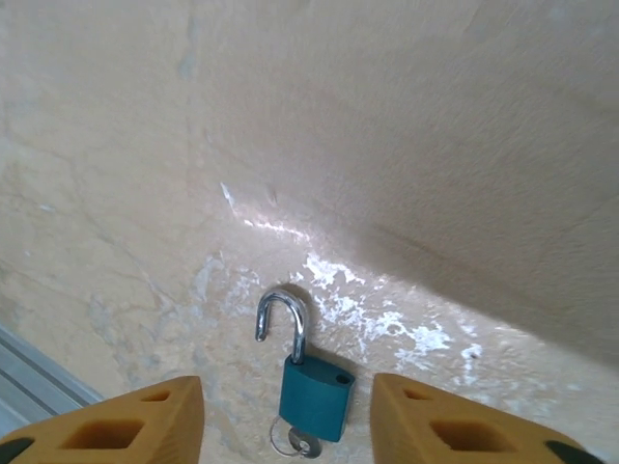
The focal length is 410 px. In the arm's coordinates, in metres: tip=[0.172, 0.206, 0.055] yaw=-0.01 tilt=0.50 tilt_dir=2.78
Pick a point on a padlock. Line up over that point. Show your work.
Padlock: pixel (315, 393)
Going straight down, the gripper lands at: (356, 320)
Offset right in the image ≈ -0.010 m
Offset up in the image ≈ -0.025 m
Image right, in the arm's axes = (cos(yaw), sin(yaw)) = (cos(-0.01), sin(-0.01)) = (1.000, -0.010)
Image up, in the arm's axes = (-sin(yaw), cos(yaw)) = (0.010, 1.000)
Move = offset right × image right + offset up × image up = -0.010 × (1.000, -0.010) + (-0.025) × (0.010, 1.000) = (-0.010, -0.025) m
New position = tip + move = (0.172, 0.206) + (-0.010, -0.025) = (0.162, 0.181) m
Distance to move = √((-0.010)² + (-0.025)²) = 0.027 m
Lined up already (within 0.02 m)? 0.027 ≥ 0.02, so no
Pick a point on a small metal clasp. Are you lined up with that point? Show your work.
Small metal clasp: pixel (274, 295)
Going straight down, the gripper lands at: (356, 320)
Offset right in the image ≈ -0.028 m
Offset up in the image ≈ 0.006 m
Image right, in the arm's axes = (cos(yaw), sin(yaw)) = (cos(-0.01), sin(-0.01)) = (1.000, -0.010)
Image up, in the arm's axes = (-sin(yaw), cos(yaw)) = (0.010, 1.000)
Move = offset right × image right + offset up × image up = -0.028 × (1.000, -0.010) + 0.006 × (0.010, 1.000) = (-0.028, 0.006) m
New position = tip + move = (0.172, 0.206) + (-0.028, 0.006) = (0.144, 0.212) m
Distance to move = √((-0.028)² + 0.006²) = 0.029 m
Lined up (within 0.02 m)? 0.029 ≥ 0.02, so no
